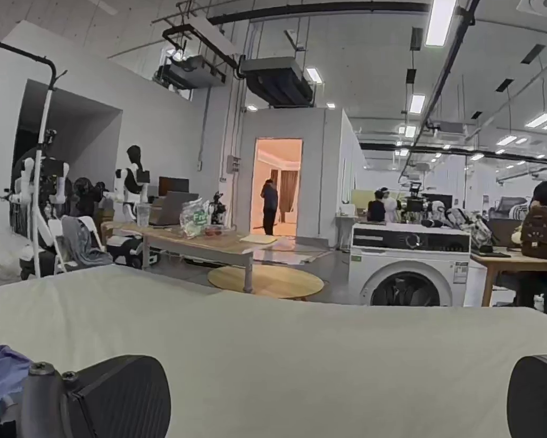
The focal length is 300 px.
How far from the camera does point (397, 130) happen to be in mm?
7640

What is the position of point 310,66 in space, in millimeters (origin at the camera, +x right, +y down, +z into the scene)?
(860, -4108, 7473)

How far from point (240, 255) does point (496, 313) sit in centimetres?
116.8

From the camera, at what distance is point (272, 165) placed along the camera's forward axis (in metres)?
6.67

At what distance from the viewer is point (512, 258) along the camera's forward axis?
1079mm

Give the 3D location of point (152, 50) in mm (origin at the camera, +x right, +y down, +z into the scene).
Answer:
(-2786, -3557, 5683)

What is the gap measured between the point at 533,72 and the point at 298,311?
8825mm

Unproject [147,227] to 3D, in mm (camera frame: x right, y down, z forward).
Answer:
(-727, 50, 1667)

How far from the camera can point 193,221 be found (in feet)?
4.73

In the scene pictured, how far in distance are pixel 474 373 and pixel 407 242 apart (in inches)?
32.72

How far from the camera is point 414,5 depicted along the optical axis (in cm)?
296.3

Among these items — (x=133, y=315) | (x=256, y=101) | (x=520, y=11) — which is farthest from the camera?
(x=256, y=101)

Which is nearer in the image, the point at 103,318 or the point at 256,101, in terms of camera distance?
the point at 103,318

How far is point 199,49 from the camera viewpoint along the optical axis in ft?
17.83

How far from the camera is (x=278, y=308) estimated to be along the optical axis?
3.460 ft

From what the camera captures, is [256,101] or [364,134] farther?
[364,134]

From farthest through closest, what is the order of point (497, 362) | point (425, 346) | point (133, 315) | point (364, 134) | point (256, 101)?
point (364, 134) > point (256, 101) > point (133, 315) > point (425, 346) > point (497, 362)

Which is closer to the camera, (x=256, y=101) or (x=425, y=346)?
(x=425, y=346)

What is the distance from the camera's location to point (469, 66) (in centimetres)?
601.3

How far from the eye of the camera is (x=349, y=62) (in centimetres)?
702.2

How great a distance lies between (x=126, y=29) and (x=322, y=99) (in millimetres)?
5547

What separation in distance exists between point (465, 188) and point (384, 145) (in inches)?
97.56

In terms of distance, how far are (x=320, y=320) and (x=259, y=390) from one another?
44.0 cm
